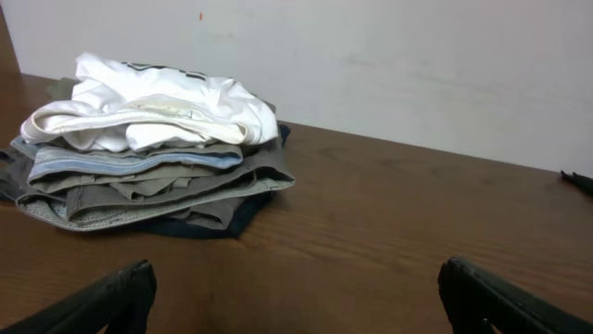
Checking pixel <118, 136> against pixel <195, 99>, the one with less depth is pixel <118, 136>.
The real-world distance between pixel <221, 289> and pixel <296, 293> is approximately 6.9 centimeters.
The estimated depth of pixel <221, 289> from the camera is 27.1 centimeters.
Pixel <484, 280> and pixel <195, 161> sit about 25.7 centimeters from each other.
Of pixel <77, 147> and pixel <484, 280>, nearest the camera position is pixel <484, 280>.
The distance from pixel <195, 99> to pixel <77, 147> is 14.0 centimeters.
